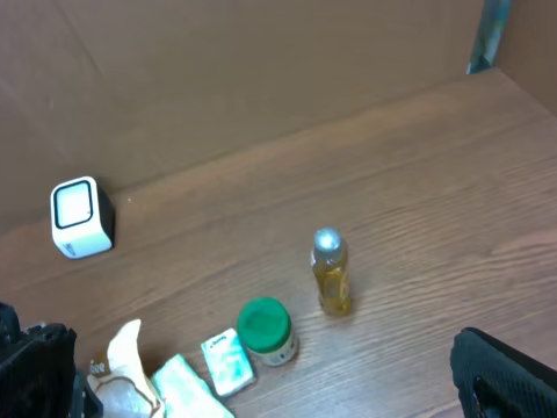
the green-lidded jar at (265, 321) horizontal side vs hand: left
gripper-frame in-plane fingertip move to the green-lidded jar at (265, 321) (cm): 1 to the left / 25 down
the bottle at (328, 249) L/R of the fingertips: right
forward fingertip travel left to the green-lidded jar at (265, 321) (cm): 29
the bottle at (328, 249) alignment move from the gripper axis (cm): 6 to the right / 14 down
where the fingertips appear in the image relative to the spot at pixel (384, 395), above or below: above
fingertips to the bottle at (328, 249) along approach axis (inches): 11
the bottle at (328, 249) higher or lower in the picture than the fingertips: higher
